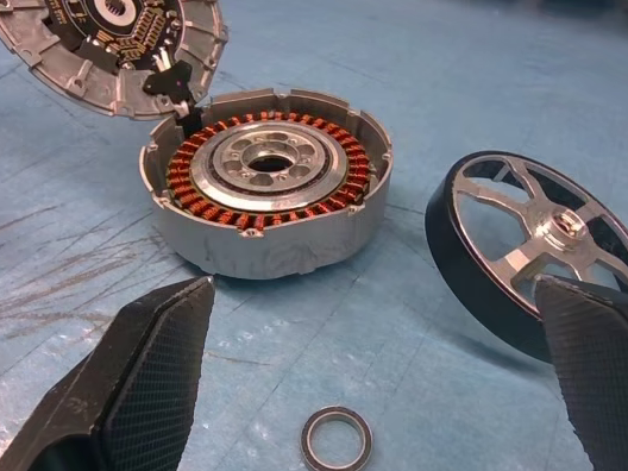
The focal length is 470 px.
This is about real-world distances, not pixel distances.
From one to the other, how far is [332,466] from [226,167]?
0.121 meters

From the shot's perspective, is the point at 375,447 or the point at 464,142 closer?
the point at 375,447

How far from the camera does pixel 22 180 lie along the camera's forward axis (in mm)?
234

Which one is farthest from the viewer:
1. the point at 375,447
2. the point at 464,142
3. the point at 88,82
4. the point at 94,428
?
the point at 464,142

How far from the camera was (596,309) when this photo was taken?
0.080 m

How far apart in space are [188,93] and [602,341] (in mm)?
186

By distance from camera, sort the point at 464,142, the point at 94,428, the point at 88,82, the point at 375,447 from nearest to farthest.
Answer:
the point at 94,428 < the point at 375,447 < the point at 88,82 < the point at 464,142

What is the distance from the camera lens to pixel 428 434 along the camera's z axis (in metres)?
0.155

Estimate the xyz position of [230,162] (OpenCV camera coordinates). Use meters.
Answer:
(-0.035, -0.031, 0.199)

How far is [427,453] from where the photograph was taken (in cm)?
15.0

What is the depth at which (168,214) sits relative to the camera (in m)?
0.177

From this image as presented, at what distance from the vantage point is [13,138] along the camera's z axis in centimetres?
26.4

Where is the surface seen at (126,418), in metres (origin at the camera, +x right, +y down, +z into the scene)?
(-0.026, 0.025, 0.064)

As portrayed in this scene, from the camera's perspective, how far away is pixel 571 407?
3.47 inches

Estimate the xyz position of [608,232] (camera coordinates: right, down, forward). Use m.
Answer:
(0.129, -0.001, 0.202)

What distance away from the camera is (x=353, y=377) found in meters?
0.168

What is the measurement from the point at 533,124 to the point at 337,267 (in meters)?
0.189

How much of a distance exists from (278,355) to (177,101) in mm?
118

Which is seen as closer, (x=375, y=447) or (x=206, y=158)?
(x=375, y=447)

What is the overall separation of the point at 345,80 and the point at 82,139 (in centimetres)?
17.6

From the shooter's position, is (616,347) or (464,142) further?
(464,142)

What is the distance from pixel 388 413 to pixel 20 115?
0.271 meters

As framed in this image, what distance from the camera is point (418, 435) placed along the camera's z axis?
6.08 inches
